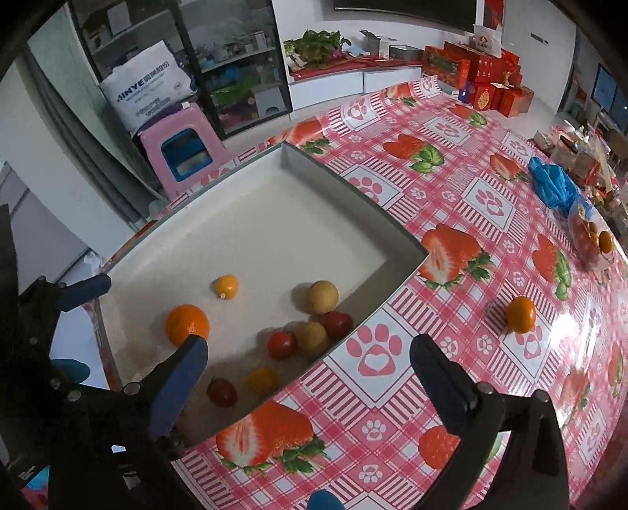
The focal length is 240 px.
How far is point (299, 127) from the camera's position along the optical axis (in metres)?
0.281

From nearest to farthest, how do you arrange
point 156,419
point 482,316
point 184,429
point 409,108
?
1. point 156,419
2. point 184,429
3. point 482,316
4. point 409,108

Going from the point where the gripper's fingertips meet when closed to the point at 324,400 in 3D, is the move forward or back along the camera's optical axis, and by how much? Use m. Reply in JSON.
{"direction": "forward", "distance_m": 0.042}

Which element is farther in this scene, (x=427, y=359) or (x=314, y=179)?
(x=314, y=179)

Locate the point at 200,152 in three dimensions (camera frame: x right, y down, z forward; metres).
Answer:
(-0.623, -0.670, 1.188)

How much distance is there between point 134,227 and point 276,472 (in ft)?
4.117

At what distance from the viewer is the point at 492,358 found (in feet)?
0.534

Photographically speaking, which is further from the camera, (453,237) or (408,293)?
(453,237)

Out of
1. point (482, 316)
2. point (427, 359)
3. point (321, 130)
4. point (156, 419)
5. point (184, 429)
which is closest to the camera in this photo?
point (156, 419)

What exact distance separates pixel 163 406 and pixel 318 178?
0.246m

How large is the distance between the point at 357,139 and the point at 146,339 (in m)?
0.369

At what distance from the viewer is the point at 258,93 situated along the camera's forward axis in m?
1.112

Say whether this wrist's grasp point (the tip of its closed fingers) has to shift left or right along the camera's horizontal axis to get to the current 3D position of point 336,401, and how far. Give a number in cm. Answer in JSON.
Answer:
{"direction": "right", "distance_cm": 2.1}

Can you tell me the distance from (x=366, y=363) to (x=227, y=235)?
0.187 m

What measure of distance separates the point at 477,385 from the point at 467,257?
191 mm

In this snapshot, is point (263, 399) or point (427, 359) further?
point (263, 399)

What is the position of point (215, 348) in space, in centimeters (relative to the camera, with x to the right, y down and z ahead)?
(-8.1, 7.1, 19.4)

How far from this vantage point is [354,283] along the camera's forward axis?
0.210 metres

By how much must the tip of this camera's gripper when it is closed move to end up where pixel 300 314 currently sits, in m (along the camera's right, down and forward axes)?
(-0.008, 0.002, 0.073)

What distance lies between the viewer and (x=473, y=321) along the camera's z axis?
182 mm

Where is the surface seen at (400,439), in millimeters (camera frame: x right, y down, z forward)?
(74, 137, 147)

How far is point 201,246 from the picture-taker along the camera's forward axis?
0.804 feet

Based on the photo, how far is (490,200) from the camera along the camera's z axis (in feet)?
0.795

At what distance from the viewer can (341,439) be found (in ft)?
0.504

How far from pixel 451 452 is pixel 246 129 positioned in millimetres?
1605

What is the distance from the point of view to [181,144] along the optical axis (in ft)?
2.740

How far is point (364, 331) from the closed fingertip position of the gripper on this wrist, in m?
0.080
